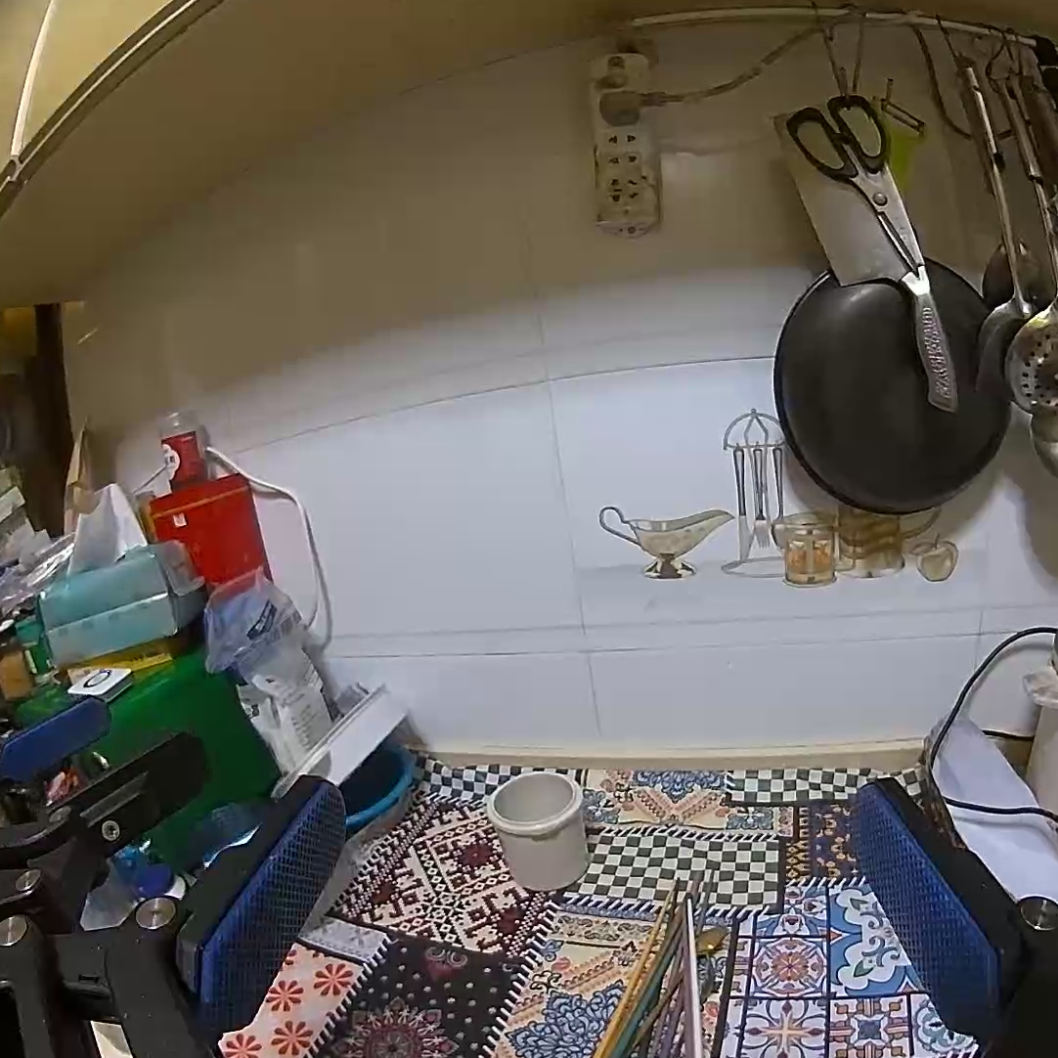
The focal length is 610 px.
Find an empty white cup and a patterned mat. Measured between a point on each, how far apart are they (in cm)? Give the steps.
Empty white cup: pixel (542, 829), depth ~ 51.5 cm
Patterned mat: pixel (416, 1027), depth ~ 40.1 cm
Difference in the image plane ~ 18.2 cm
Depth difference = 51.5 - 40.1 = 11.4 cm
Distance = sqrt(difference in the image plane**2 + depth difference**2) = sqrt(18.2**2 + 11.4**2) = 21.5 cm
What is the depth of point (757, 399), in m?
0.53
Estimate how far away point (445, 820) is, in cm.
67.6
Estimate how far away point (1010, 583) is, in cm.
53.3
